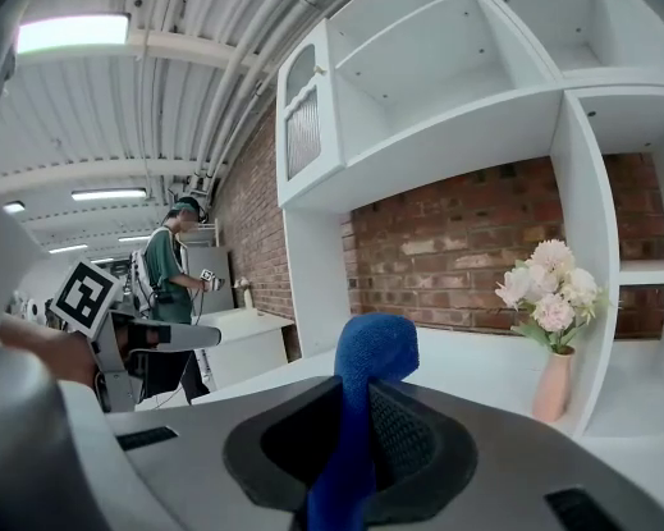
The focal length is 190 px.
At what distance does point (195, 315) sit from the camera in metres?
2.060

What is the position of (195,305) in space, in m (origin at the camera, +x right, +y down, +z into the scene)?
(-1.641, 0.436, 2.081)

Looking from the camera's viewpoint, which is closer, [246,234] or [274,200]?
[274,200]

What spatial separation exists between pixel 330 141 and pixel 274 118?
4.613 ft

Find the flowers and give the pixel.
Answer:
(548, 289)

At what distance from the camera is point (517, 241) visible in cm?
37.8

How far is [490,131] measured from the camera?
0.242 m

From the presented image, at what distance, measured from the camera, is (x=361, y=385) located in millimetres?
93

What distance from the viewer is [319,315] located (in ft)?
2.214

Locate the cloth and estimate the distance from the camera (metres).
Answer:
(372,346), 0.103 metres

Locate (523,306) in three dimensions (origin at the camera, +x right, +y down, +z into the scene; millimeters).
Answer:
(249, 48, 180)

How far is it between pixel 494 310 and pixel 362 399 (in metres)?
0.553

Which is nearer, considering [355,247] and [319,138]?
[319,138]

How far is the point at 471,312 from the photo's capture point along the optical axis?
0.478 m

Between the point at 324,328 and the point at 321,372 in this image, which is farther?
the point at 324,328

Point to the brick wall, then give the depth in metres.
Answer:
(454,248), 0.512 metres

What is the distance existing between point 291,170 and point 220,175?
10.106 ft

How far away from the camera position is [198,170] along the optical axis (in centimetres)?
225.2

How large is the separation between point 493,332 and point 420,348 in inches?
8.90

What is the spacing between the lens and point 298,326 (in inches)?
24.52
